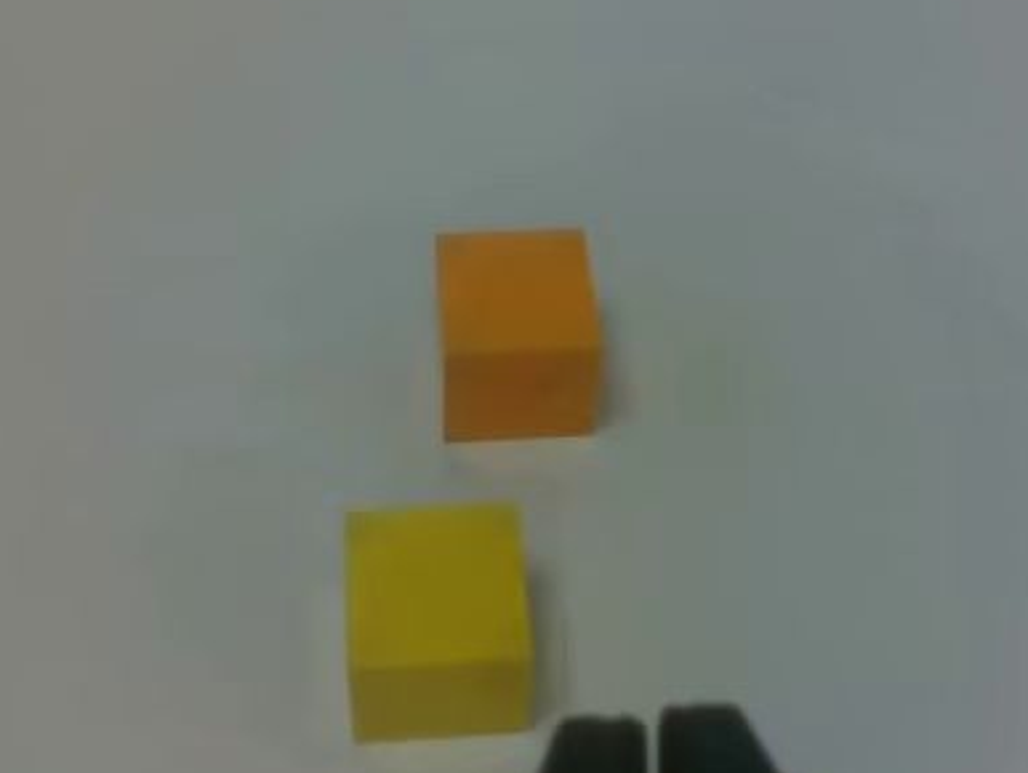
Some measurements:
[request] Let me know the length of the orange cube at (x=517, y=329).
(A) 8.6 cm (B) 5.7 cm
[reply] (B) 5.7 cm
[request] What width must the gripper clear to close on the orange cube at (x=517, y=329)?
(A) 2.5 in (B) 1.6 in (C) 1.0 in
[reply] (B) 1.6 in
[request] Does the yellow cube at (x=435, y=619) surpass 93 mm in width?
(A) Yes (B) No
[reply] (B) No
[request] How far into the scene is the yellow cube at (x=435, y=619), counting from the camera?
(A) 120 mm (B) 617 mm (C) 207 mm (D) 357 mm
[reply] (D) 357 mm
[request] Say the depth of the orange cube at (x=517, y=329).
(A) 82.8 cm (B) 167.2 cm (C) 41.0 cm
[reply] (C) 41.0 cm
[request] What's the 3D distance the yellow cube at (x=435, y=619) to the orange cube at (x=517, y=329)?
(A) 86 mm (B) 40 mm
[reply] (A) 86 mm
